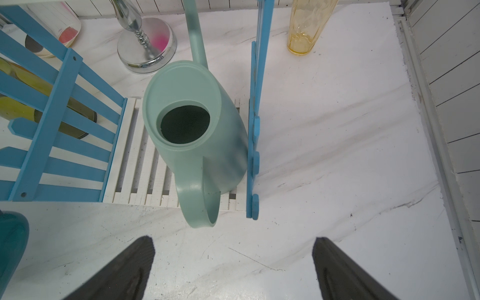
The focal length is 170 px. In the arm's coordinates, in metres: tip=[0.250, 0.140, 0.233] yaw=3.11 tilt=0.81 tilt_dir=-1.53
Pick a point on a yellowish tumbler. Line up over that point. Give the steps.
Yellowish tumbler: at (310, 11)
Going straight down, the gripper lands at: (245, 223)
Error right in the picture ≈ 0.124 m
Error up in the picture ≈ 0.335 m
Picture right, in the arm's axes = (cos(yaw), sin(yaw)) = (cos(3.11), sin(3.11)) = (-1.000, 0.032)
Picture up, in the arm's axes = (-sin(yaw), cos(yaw)) = (-0.032, -1.000)
Move = error right × picture right + error up × picture up = 0.124 × (-1.000, 0.032) + 0.335 × (-0.032, -1.000) = (-0.135, -0.331) m
Goal = tip + move = (0.250, 0.140) + (-0.135, -0.331) = (0.115, -0.191) m
Length of the move = √((-0.135)² + (-0.331)²) = 0.357 m
Lined up before the move (within 0.02 m)? 0.357 ≥ 0.02, so no
